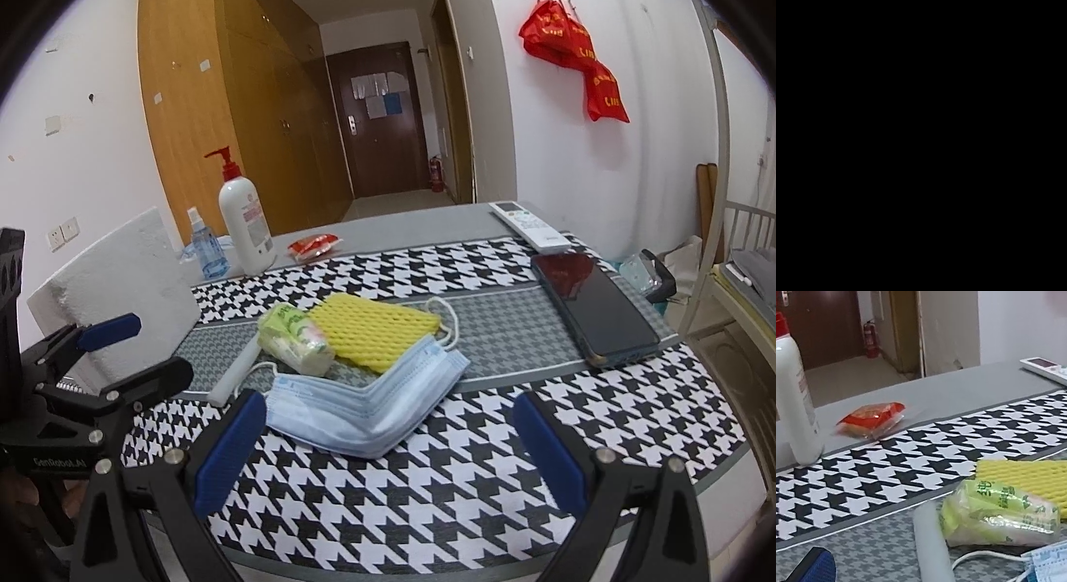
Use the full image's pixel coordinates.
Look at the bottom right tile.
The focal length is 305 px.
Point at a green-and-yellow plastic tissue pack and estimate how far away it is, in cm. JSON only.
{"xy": [1000, 512], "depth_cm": 20.2}
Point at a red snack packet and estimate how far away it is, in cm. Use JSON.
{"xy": [871, 418], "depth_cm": 35.5}
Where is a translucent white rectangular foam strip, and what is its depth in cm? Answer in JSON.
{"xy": [938, 576], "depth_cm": 18.7}
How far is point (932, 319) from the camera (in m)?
1.762
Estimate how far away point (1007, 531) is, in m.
0.199
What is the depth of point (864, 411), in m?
0.373
